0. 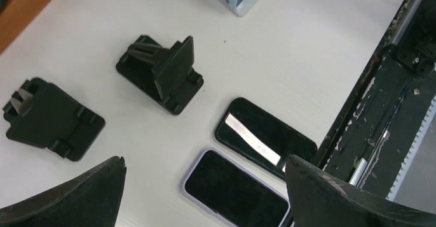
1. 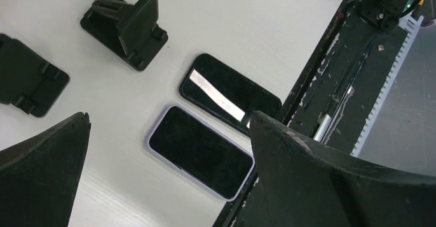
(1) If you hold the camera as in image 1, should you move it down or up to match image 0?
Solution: up
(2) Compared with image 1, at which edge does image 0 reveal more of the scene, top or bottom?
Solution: top
